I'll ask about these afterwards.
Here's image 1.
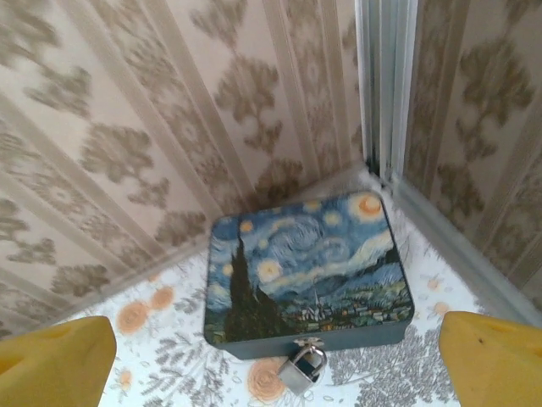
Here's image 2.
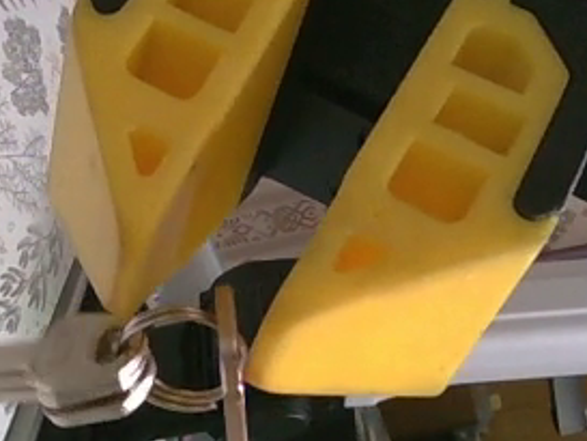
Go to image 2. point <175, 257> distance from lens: 4 inches
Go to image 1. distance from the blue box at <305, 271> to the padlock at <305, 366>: 3 inches
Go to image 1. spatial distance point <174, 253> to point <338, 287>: 9 inches
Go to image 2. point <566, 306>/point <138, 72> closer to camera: point <138, 72>
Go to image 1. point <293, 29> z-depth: 12 inches
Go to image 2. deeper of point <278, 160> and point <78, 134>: point <278, 160>
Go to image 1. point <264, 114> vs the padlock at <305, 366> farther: point <264, 114>
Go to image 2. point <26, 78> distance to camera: 19 inches
